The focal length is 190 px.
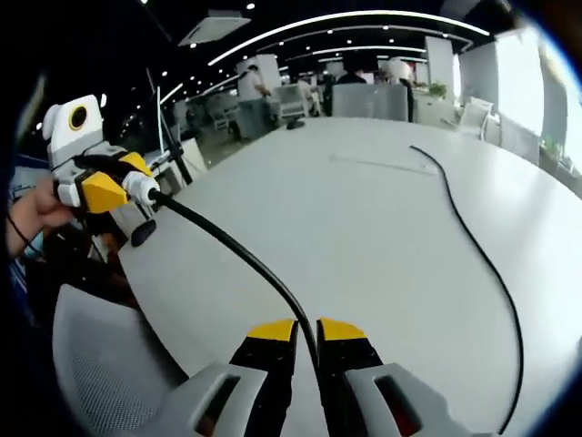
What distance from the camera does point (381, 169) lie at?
43.8 centimetres

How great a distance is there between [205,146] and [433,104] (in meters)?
4.730

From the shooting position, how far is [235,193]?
0.472 meters

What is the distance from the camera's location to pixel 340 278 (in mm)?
243

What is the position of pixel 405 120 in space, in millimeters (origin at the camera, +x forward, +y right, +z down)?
(815, 569, -573)

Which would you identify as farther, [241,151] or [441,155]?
[241,151]

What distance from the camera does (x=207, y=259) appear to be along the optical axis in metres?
0.308

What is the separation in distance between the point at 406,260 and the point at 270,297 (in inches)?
7.64

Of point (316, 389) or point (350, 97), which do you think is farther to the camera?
point (350, 97)

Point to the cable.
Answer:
(237, 252)

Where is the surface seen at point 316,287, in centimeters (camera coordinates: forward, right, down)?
(23.9, 2.0, 7.8)

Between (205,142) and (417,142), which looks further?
(205,142)

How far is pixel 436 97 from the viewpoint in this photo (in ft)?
6.670

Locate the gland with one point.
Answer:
(138, 188)

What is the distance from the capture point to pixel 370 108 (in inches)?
34.67

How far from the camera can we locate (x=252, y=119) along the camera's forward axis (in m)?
3.088

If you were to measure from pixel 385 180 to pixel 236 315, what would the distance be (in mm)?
393

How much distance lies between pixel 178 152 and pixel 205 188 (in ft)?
0.927

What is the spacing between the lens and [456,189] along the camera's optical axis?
0.330 m
